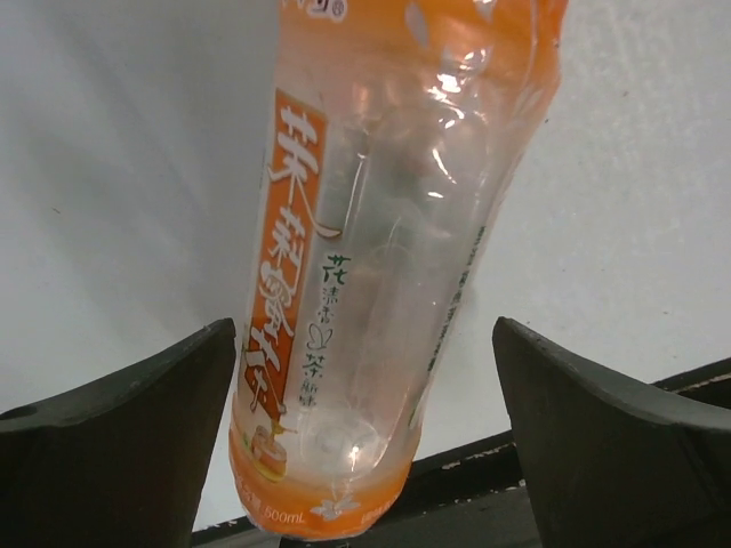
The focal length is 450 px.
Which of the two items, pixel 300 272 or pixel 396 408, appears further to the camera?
pixel 396 408

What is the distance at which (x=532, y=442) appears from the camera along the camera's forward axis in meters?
0.112

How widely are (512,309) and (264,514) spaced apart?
111mm

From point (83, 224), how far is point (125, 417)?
11.2cm

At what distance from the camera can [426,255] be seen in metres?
0.096

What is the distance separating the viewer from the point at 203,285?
0.566 feet

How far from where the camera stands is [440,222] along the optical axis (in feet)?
0.305

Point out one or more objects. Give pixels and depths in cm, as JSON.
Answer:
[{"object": "orange bottle", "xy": [377, 171], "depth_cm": 8.6}]

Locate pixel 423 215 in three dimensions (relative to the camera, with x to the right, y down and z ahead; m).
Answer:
(0.011, -0.013, 0.091)

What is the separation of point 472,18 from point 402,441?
106mm

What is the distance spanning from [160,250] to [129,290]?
0.025 m

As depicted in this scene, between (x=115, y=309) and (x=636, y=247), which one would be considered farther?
(x=115, y=309)

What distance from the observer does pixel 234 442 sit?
135 mm

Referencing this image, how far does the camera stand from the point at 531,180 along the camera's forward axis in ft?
0.476

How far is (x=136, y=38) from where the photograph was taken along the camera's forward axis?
13.2 cm

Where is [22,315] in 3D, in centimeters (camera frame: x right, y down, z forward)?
(-14.6, 1.6, 18.6)

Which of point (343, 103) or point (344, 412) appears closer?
point (343, 103)

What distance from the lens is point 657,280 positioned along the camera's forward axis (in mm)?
159
